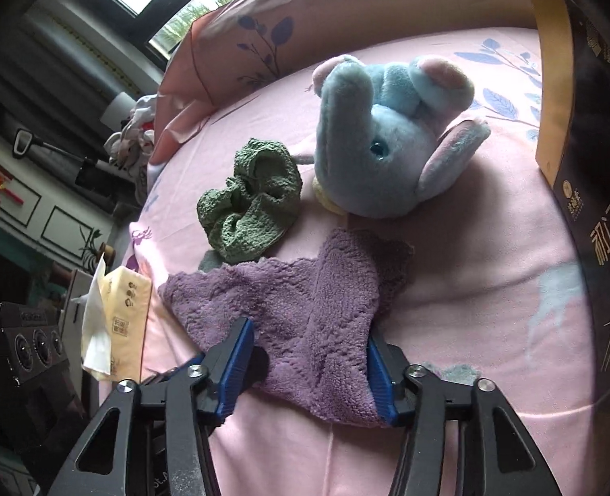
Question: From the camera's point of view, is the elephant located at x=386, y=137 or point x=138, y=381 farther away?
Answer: Measured from the camera, the farther of point x=138, y=381 and the elephant located at x=386, y=137 is point x=138, y=381.

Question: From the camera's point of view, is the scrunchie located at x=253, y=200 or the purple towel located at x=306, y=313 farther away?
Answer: Measured from the camera, the farther of the purple towel located at x=306, y=313 and the scrunchie located at x=253, y=200 is the scrunchie.

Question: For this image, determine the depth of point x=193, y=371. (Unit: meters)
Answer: From the viewpoint of this photo, point x=193, y=371 is 0.075 m away.

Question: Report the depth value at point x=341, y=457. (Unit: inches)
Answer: The distance from the camera to point x=341, y=457 is 3.4 in.

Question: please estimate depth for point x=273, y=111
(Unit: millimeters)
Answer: In camera coordinates, point x=273, y=111 has a depth of 282 mm.

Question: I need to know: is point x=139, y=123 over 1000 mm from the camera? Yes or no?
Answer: No

